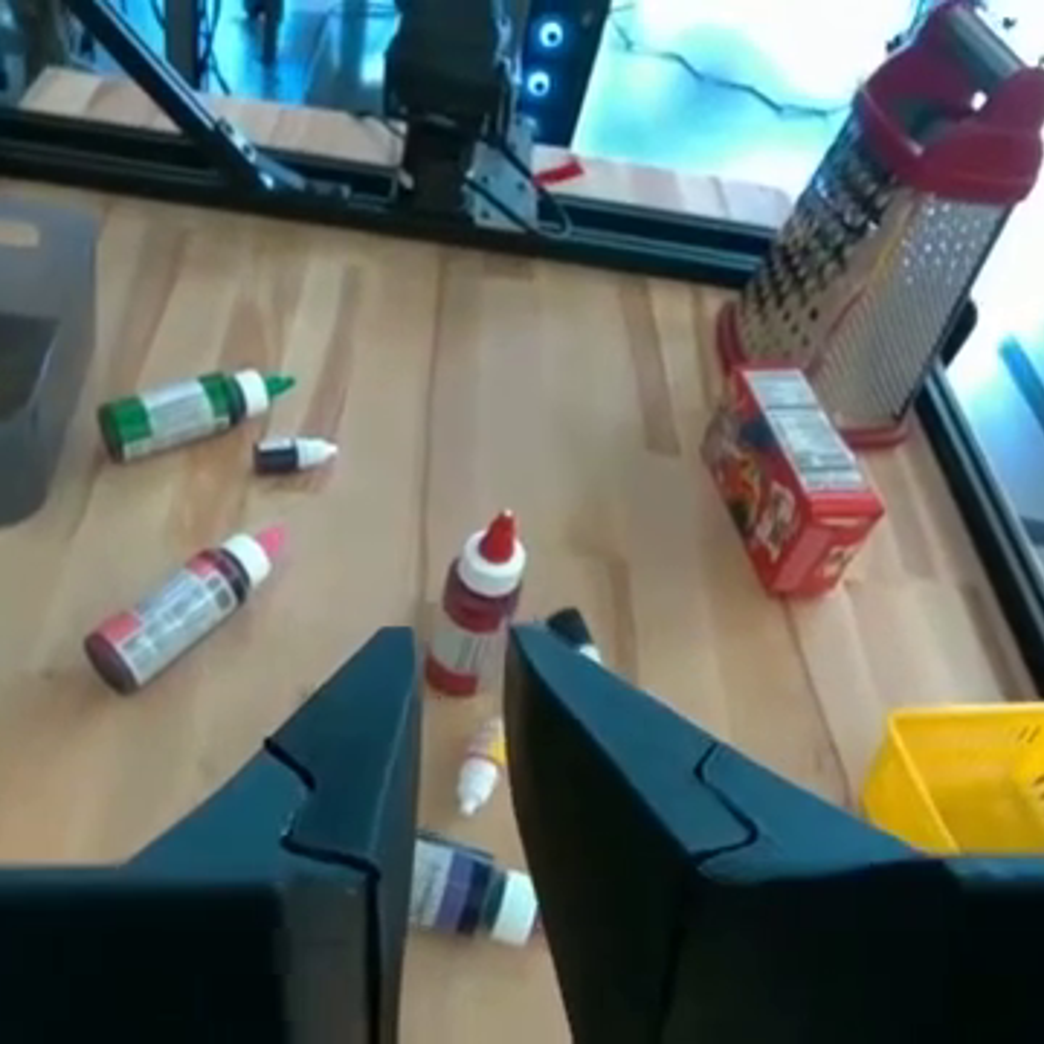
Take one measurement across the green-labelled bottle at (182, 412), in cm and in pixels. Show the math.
Actual size ≈ 12.1 cm
Edge pixels: (105, 435), (294, 381)
Size in pixels = √((294 − 105)² + (435 − 381)²) = 197 px
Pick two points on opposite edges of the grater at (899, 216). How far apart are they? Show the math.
Actual size ≈ 11.4 cm
Edge pixels: (819, 166), (979, 266)
Size in pixels = √((979 − 819)² + (266 − 166)²) = 189 px
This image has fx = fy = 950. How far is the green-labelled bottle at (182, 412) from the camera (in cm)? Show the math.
Depth = focal length × actual size / size in pixels = 950 × 12.1 / 197 = 58.4 cm
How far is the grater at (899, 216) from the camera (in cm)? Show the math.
Depth = focal length × actual size / size in pixels = 950 × 11.4 / 189 = 57.3 cm
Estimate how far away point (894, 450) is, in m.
0.64
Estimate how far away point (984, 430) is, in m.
2.01
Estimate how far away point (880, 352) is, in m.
0.59
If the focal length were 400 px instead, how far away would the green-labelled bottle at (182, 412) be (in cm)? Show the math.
Depth = focal length × actual size / size in pixels = 400 × 12.1 / 197 = 24.6 cm
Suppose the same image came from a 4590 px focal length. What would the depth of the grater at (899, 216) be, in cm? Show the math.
Depth = focal length × actual size / size in pixels = 4590 × 11.4 / 189 = 276.9 cm
